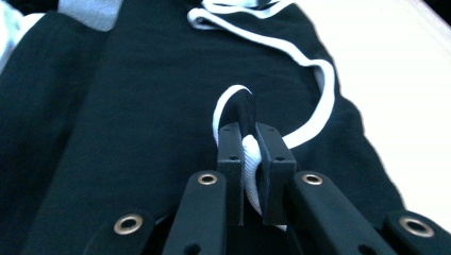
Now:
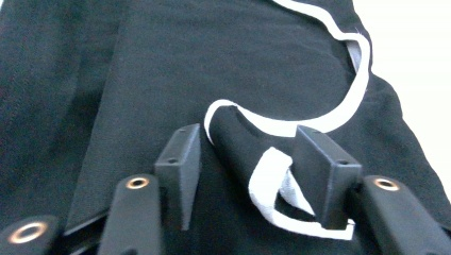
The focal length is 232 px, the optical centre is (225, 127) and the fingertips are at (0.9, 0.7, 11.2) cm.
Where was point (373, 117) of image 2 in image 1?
[339, 134]
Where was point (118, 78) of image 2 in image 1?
[86, 114]
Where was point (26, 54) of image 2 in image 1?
[20, 100]
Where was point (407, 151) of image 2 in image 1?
[369, 164]
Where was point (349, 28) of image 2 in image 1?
[316, 55]
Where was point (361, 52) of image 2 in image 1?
[324, 75]
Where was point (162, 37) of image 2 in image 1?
[129, 78]
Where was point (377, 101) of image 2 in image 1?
[342, 120]
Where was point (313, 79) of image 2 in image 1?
[277, 103]
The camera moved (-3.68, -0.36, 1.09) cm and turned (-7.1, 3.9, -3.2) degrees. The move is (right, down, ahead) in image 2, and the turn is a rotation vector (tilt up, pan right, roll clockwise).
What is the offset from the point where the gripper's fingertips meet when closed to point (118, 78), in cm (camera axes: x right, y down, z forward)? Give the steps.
In image 1: (86, 114)
Lens distortion: small
With the camera's turn undone = (86, 114) rotated by (7.1, -3.9, 3.2) degrees = (63, 75)
Shift in x = 63 - 118 = -55 px
Pixels from centre = 63 - 225 = -162 px
Depth = (focal length * move right - pixels from centre * move ahead) / shift = (232 * (-3.68) - (-162) * 1.09) / (-55) = (-853.76 - (-176.58)) / (-55) = -677.18 / (-55) = 12.3 cm
Right of the camera = (x - centre x) * depth / focal length = (118 - 225) * 12.3 / 232 = -5.7 cm
Down from the camera = (y - centre y) * depth / focal length = (78 - 127) * 12.3 / 232 = -2.6 cm
From the fingertips = (right, down, depth) - fingertips = (-5.7, -2.6, 12.3) - (0.9, 0.7, 11.2) = (-6.6, -3.3, 1.1) cm
Between the fingers? no
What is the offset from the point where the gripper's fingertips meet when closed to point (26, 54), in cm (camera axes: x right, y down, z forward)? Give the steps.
In image 1: (20, 100)
Lens distortion: small
With the camera's turn undone = (20, 100) rotated by (7.1, -3.9, 3.2) degrees = (-13, 54)
Shift in x = -13 - 26 = -39 px
Pixels from centre = -13 - 225 = -238 px
Depth = (focal length * move right - pixels from centre * move ahead) / shift = (232 * (-3.68) - (-238) * 1.09) / (-39) = (-853.76 - (-259.42)) / (-39) = -594.34 / (-39) = 15.2 cm
Right of the camera ≈ -13.2 cm
Down from the camera ≈ -4.8 cm
From the fingertips = (right, down, depth) - fingertips = (-13.2, -4.8, 15.2) - (0.9, 0.7, 11.2) = (-14.1, -5.5, 4.0) cm
Between the fingers? no
